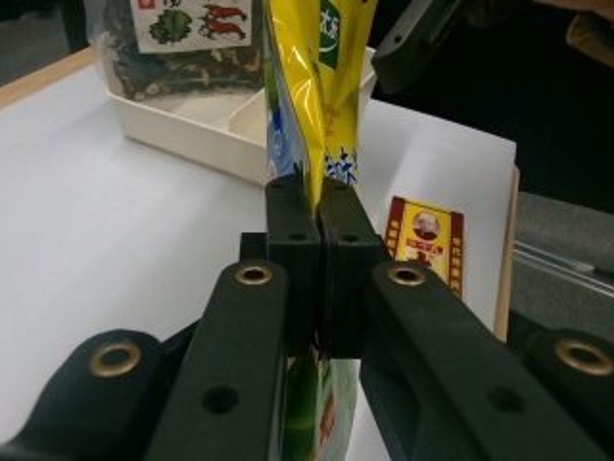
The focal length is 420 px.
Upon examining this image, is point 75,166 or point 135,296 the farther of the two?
point 75,166

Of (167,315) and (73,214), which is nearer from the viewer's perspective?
(167,315)

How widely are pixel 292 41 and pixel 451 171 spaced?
36.1 cm

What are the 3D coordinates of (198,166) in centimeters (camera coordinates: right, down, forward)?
(-10.3, -6.1, 39.0)

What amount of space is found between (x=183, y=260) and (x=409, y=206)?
0.186 metres

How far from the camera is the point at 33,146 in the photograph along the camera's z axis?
0.379 metres

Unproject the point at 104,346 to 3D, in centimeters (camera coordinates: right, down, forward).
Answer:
(-3.0, 1.7, 6.0)

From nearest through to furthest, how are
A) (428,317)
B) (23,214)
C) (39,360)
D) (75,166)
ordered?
(428,317)
(39,360)
(23,214)
(75,166)

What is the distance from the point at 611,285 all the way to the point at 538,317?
0.288 m

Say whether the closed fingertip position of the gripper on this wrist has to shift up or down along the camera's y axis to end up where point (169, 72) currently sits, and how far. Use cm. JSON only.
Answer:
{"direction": "up", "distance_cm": 13.9}

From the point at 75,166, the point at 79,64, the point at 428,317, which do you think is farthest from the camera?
the point at 79,64

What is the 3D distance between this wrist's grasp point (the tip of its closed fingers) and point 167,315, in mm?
198

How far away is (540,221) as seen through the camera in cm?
141.7

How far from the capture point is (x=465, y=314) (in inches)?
2.68

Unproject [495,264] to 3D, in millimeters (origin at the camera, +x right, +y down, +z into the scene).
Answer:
(153, 27, 348)

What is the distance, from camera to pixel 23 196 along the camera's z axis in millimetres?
332

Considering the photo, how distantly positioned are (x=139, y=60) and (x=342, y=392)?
345 mm

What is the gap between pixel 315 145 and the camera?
10.4 centimetres

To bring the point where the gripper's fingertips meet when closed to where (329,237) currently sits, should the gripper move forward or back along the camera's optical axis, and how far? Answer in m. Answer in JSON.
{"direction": "back", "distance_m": 0.019}

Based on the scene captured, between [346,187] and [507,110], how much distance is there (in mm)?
719

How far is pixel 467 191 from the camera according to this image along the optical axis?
0.414m

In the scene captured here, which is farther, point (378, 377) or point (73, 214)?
point (73, 214)

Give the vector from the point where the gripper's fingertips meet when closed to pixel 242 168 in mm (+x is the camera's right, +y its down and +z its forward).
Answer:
(-54, -50, 255)

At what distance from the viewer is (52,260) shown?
291 millimetres

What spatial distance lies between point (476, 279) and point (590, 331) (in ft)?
3.288

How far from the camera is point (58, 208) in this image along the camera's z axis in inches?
12.90

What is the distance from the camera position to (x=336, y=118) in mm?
141
